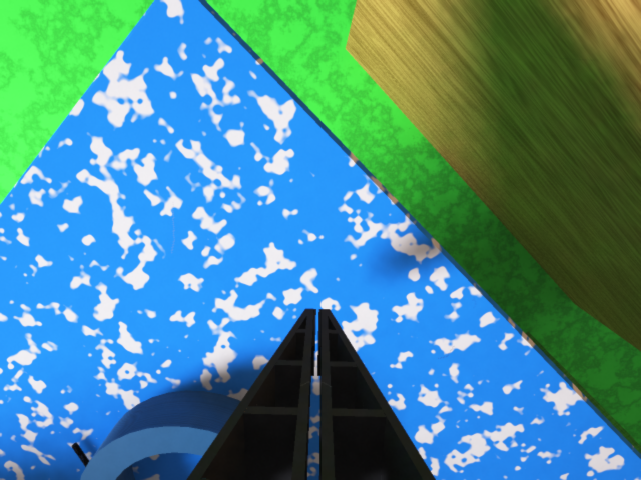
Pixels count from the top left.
* **d(the bolt located at (80, 454), the surface at (29, 159)) (centimeters):** 97.9
* **measured distance the surface at (340, 119) to the surface at (64, 394) (centimeters):** 80.0
* **more distant of the surface at (504, 148) / the bolt located at (80, 454):** surface at (504, 148)
* **depth reading for the surface at (340, 119) (centimeters):** 88.6
* **Euclidean the surface at (504, 148)–the surface at (10, 119) (centimeters):** 106.7
* **the surface at (551, 20) to the surface at (576, 394) straight line (centimeters):** 22.4
